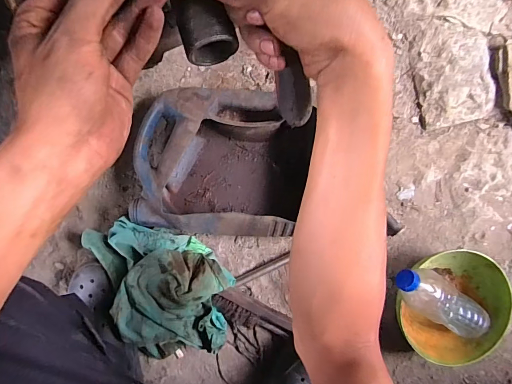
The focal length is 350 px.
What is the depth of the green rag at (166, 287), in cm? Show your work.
Edges: (81, 235), (221, 348)
Actual span ≈ 29.8 cm
Span in the image = √((221 - 81)² + (348 - 235)²) = 180 px
Depth = focal length · actual span / span in the image = 350 · 29.8 / 180 = 57.9 cm
